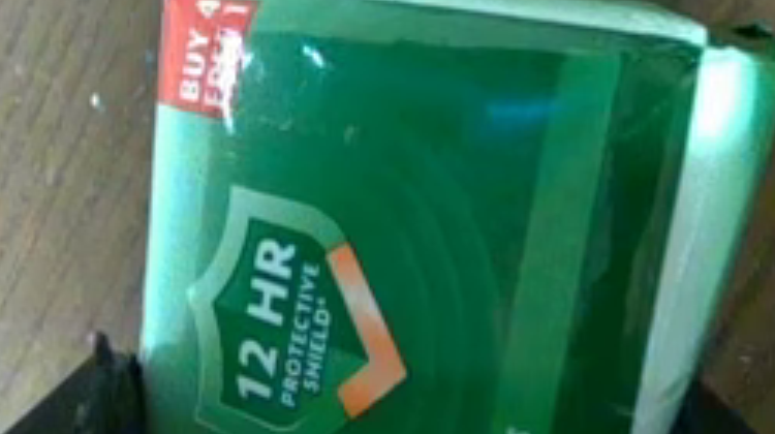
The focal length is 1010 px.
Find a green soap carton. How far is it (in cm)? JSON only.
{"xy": [426, 289], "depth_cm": 7.6}
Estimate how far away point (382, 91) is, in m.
0.075
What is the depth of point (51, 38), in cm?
13.2
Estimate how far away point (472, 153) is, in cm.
7.3
